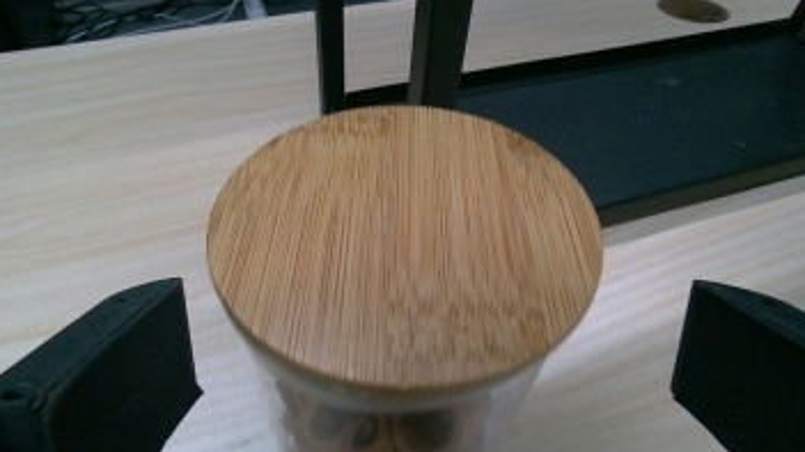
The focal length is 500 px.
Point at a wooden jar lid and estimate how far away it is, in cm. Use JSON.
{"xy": [407, 251], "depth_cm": 8.0}
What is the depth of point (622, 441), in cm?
15.1
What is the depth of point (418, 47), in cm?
11.6
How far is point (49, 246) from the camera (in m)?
0.199
